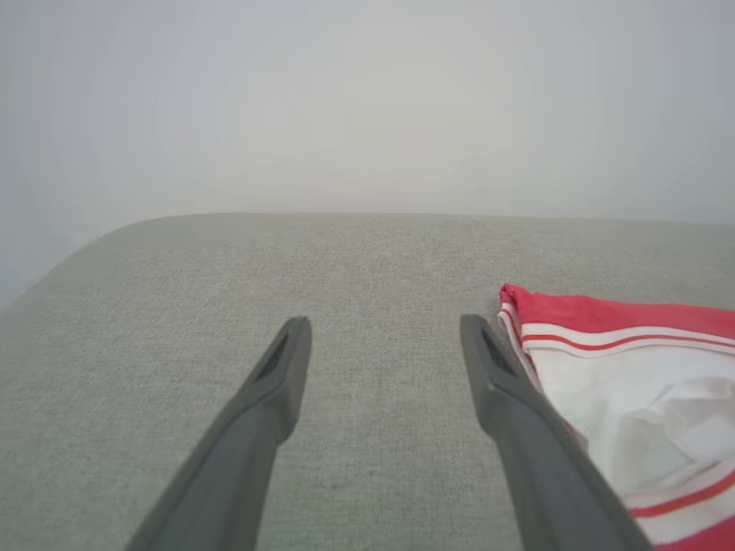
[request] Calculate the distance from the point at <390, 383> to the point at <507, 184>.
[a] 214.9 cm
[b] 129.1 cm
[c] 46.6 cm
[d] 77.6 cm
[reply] c
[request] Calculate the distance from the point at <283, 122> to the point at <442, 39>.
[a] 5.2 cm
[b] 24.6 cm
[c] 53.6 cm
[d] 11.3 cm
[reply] b
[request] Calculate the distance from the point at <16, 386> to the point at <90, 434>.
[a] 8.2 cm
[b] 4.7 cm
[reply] a
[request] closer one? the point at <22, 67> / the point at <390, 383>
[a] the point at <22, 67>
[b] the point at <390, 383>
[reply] b
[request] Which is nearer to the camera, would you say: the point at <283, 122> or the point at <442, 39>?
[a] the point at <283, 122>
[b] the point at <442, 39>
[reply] b
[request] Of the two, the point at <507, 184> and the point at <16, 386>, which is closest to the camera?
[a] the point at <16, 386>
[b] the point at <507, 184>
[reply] a
